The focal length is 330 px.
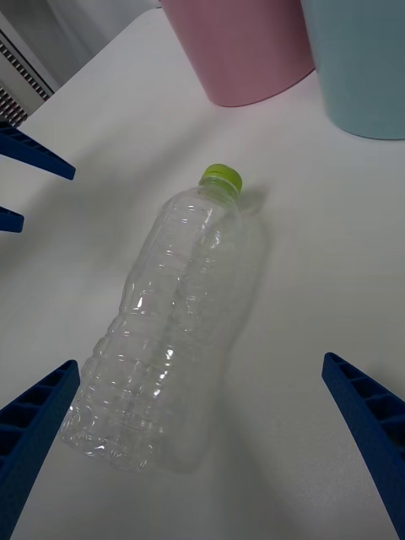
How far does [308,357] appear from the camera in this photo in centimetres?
18.9

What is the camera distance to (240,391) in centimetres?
19.7

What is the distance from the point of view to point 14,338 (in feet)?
1.072

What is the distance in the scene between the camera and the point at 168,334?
193 millimetres

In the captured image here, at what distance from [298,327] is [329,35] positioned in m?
0.189

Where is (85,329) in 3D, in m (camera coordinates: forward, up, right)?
(0.287, -0.049, -0.098)

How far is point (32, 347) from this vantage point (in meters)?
0.307

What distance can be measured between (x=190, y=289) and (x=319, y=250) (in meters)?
0.091

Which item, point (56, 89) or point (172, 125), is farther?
point (56, 89)

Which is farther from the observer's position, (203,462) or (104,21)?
(104,21)

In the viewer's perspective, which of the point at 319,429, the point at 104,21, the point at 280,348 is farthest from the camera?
the point at 104,21

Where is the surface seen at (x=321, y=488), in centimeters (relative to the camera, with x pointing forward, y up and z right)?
(15.5, -10.2, 5.8)

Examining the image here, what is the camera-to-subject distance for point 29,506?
0.725 feet

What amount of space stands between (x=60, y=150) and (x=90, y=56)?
1112mm

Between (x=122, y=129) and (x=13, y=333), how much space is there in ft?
0.999

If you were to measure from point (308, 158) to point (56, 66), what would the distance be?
7.545ft

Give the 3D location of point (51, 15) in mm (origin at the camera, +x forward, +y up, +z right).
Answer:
(1340, 1051, -601)

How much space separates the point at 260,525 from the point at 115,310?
18.3 cm

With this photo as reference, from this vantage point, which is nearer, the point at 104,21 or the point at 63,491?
the point at 63,491

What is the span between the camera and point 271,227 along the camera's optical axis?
251 millimetres

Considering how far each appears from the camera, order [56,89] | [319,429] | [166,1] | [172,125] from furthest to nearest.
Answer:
[56,89], [172,125], [166,1], [319,429]

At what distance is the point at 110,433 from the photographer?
165 mm

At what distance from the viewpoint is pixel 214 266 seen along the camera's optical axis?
0.224 meters
